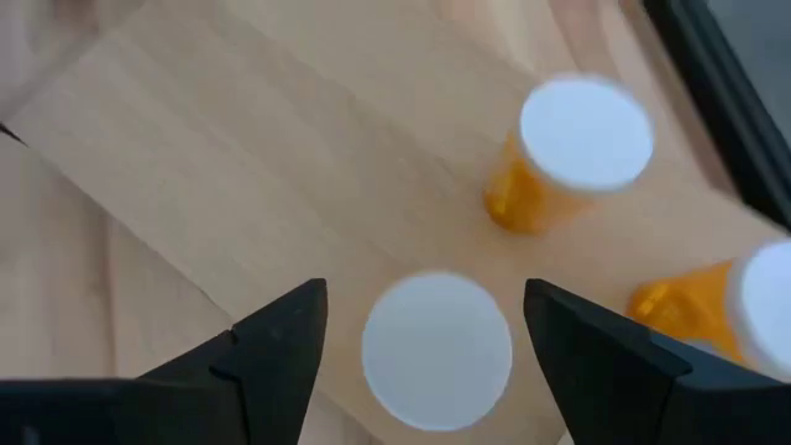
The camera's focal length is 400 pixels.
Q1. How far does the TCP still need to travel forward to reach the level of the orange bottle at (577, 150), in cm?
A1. About 3.9 cm

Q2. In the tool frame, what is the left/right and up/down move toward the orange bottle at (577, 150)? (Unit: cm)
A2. Right: 5.2 cm; up: 3.2 cm

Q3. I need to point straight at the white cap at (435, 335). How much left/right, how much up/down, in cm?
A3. Right: 0.3 cm; down: 1.7 cm

